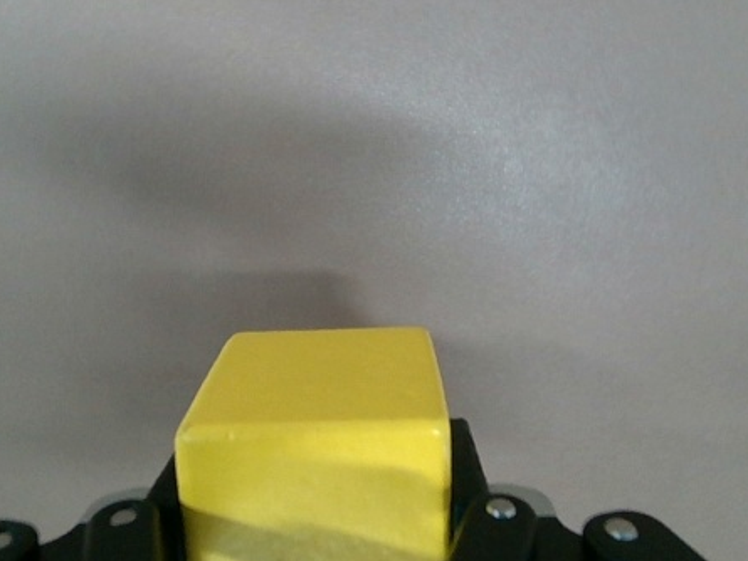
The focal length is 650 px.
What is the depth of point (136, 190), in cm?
20.4
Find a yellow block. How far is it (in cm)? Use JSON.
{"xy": [313, 439], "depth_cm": 11.7}
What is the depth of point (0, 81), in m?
0.200
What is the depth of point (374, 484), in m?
0.118
